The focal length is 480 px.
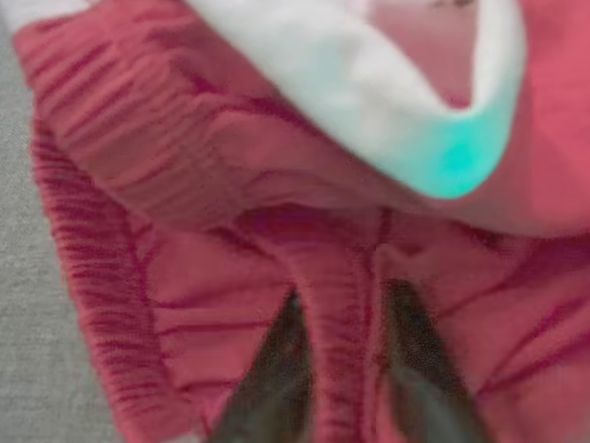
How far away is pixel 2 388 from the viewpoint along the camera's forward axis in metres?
0.113

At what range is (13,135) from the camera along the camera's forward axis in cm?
17.2

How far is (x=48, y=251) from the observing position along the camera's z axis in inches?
5.27

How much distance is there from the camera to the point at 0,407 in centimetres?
11.1

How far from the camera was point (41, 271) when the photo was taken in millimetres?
131
